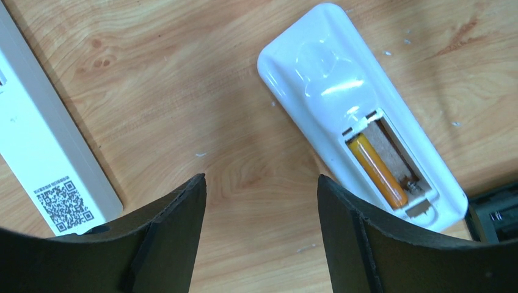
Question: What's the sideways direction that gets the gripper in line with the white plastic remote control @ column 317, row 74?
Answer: right

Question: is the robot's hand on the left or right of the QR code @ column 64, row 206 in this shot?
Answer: right

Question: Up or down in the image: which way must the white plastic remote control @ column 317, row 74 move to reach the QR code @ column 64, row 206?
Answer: down

